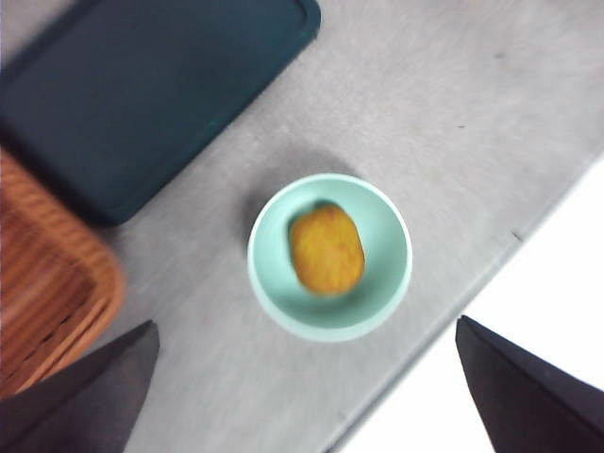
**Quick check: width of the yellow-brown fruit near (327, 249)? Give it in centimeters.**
It's about 5.4cm across.

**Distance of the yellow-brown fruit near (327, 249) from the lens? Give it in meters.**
Roughly 0.324m.

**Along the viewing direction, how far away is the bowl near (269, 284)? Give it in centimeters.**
It's 32.7cm away.

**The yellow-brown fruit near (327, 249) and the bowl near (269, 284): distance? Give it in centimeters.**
Looks like 5.2cm.

